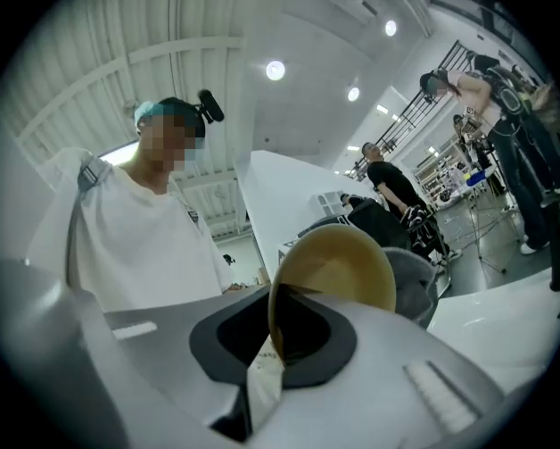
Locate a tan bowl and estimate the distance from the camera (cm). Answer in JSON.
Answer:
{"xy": [338, 267], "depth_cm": 13.5}

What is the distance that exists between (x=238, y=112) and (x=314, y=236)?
5.582ft

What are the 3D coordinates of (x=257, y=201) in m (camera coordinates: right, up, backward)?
(-0.294, 0.300, -1.708)

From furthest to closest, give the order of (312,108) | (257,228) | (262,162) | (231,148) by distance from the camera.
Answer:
(312,108) > (262,162) > (231,148) > (257,228)

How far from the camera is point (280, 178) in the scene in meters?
3.09

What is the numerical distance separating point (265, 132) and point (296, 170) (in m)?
2.89

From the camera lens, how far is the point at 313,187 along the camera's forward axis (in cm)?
328.3

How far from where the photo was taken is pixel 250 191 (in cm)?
173.5

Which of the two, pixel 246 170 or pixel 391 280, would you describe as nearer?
pixel 391 280

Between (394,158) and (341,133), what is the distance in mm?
2821

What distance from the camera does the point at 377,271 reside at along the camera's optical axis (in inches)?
5.01

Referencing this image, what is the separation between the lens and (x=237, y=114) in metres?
1.22

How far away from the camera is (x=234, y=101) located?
111.9cm

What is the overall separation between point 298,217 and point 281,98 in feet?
14.19

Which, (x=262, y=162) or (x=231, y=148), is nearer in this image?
(x=231, y=148)

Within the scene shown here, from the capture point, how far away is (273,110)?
3987 millimetres

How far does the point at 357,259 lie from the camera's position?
0.433ft

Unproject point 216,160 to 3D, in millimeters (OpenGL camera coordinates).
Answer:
(-1061, 1064, -1979)
